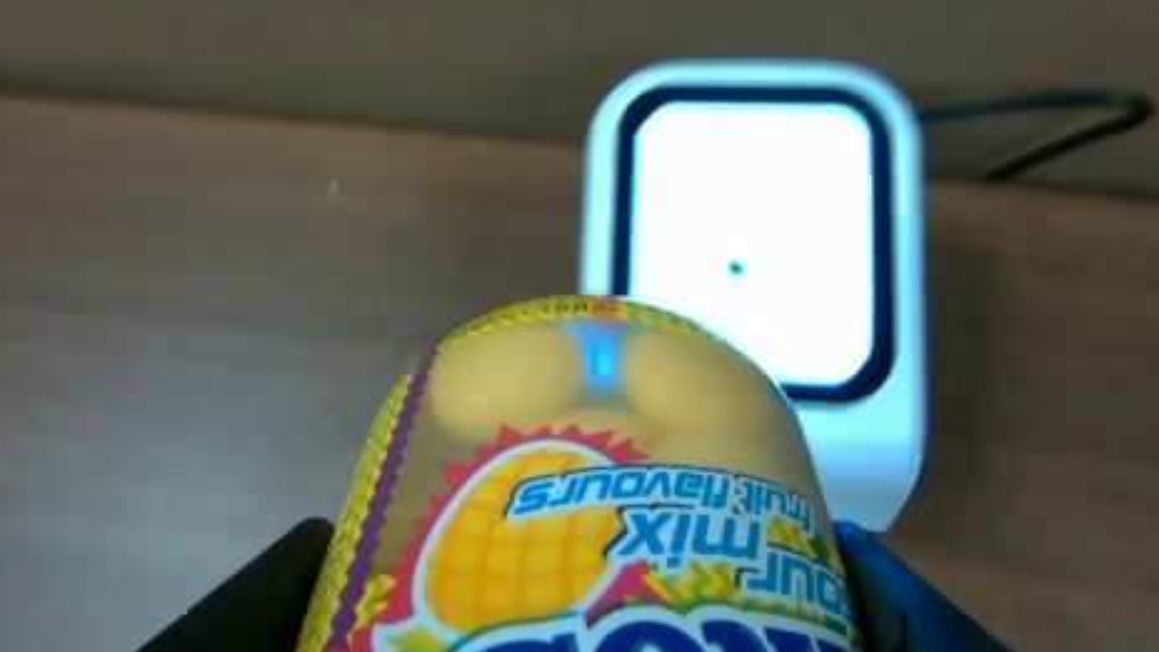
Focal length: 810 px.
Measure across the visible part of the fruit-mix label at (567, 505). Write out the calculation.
Real size ≈ 4.9 cm
Edge pixels: (345, 505), (823, 505)
Size in the image = 823 - 345 = 478 px
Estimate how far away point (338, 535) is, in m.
0.084
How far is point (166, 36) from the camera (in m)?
0.341
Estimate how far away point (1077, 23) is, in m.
0.248
